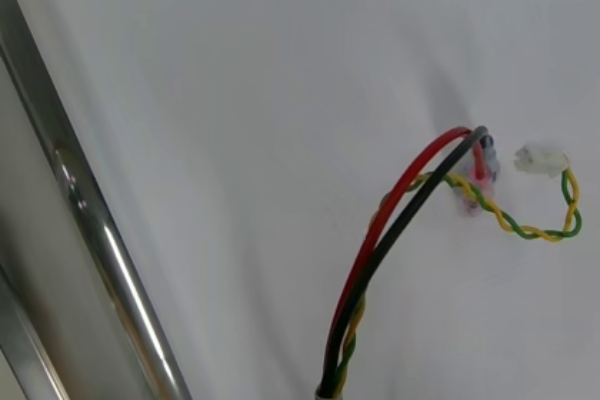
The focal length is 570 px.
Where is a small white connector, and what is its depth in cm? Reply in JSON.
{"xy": [532, 156], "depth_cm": 14.2}
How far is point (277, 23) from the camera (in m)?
0.14
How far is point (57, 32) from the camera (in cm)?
14.3
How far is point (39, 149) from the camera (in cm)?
14.4
